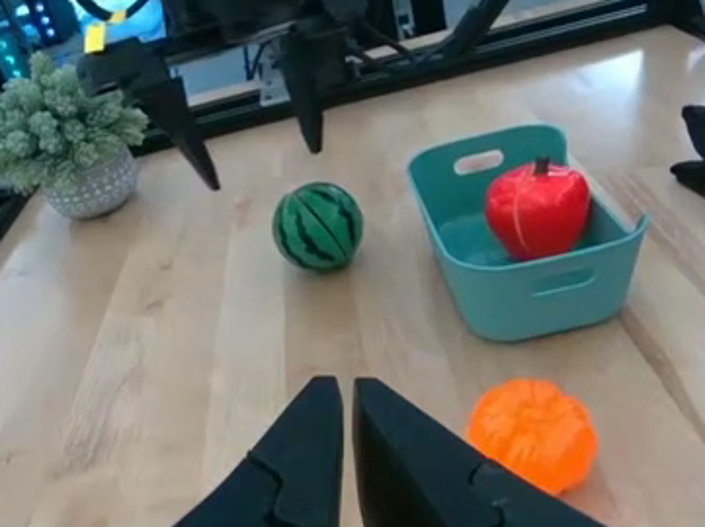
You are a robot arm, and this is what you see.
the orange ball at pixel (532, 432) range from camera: 256 mm
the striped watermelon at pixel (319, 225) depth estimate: 416 mm
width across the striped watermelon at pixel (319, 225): 59 mm
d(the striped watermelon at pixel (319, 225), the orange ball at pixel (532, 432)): 206 mm
